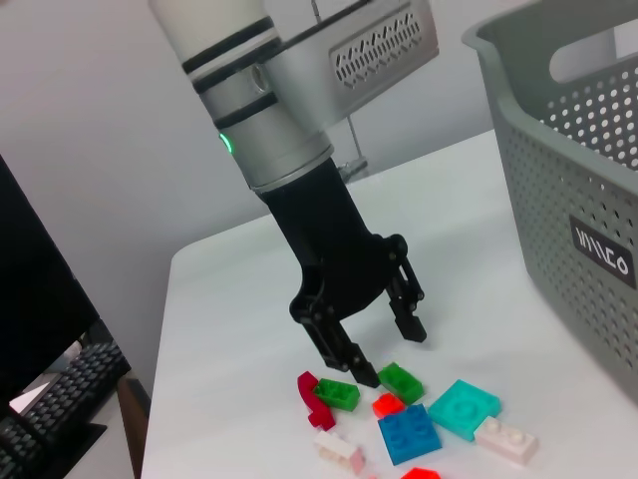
<question>Need to know how long the green block at <401, 380> is before moving on. Tell me briefly.</question>
<answer>1.3 inches end to end.</answer>
<question>What's the green block at <401, 380>'s width? Tell me briefly.</question>
<answer>Around 0.7 inches across.</answer>
